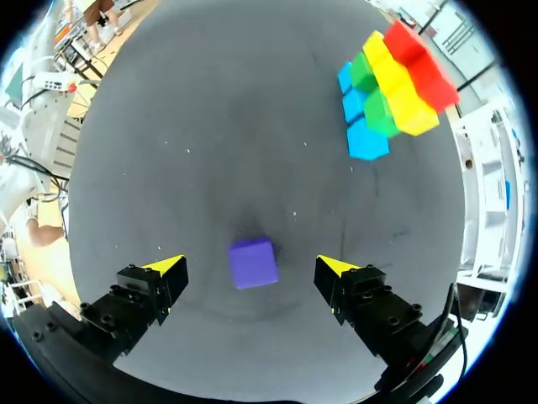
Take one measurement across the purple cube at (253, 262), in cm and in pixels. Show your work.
Real span ≈ 2.9 cm
Opposite edges: (231, 267), (274, 258)
Apparent span = sqrt((274 - 231)^2 + (267 - 258)^2) = 44 px
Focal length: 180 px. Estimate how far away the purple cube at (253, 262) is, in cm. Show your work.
Distance from the camera = focal length * real span / apparent span = 180 * 2.9 / 44 = 11.9 cm
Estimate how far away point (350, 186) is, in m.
0.149
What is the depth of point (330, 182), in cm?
14.9
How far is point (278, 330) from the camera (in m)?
0.135
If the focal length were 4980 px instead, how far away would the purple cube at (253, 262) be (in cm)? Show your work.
Distance from the camera = focal length * real span / apparent span = 4980 * 2.9 / 44 = 328.2 cm
